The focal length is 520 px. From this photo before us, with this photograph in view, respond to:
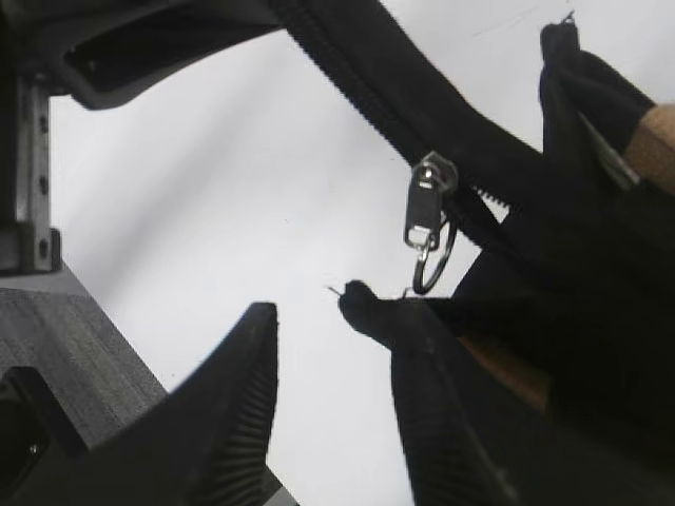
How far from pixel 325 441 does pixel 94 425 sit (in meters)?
1.573

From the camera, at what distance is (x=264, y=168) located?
39.3cm

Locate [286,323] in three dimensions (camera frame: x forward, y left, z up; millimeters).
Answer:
(368, 38, -64)

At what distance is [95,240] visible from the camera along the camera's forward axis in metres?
0.466

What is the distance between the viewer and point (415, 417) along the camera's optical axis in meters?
0.095

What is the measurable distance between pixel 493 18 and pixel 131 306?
35.2cm

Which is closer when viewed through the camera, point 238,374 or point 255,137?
point 238,374

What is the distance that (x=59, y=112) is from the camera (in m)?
0.510

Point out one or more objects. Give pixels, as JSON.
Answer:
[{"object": "zipper", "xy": [359, 73]}]

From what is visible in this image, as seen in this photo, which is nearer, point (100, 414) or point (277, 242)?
point (277, 242)

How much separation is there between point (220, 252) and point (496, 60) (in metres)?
0.238

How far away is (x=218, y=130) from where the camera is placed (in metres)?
0.417

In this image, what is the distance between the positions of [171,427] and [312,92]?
0.337 m

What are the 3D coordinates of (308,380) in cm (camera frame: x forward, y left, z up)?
(35.5, 2.1, -10.0)

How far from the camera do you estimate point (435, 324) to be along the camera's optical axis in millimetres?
103

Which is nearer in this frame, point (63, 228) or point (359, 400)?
point (359, 400)

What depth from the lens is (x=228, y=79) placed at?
419 millimetres

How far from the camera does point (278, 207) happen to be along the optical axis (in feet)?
1.256
